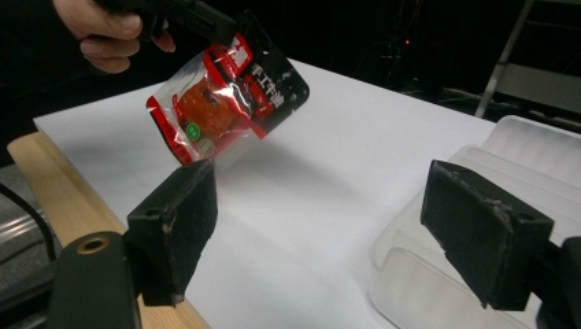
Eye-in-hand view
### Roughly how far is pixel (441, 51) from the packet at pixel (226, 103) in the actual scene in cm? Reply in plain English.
The straight-line distance between pixel (441, 51) and the packet at pixel (226, 103) is 209.1 cm.

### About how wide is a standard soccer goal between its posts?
A standard soccer goal is about 7.32 metres wide between the posts.

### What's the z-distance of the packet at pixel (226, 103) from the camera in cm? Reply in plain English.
The camera sees the packet at pixel (226, 103) at a depth of 27.7 cm.

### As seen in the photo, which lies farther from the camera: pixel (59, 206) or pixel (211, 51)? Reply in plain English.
For pixel (59, 206) versus pixel (211, 51), the deeper object is pixel (59, 206).

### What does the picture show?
It shows a shiny food packet being held over a white surface, with a translucent plastic container off to the right.

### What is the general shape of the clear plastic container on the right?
Rectangular with rounded corners

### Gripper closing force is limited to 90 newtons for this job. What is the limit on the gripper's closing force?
The closing force is limited to 90 newtons.

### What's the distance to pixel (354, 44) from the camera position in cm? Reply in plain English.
Pixel (354, 44) has a depth from the camera of 171.4 cm.

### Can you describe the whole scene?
A black gripper tool near a person's hand holds a red and black snack packet above a white tabletop. A translucent plastic container sits on the right, and two dark gripper jaws stick into the view from the lower edges. The background is mostly dark, with a strip of pale wood along the left of the table.

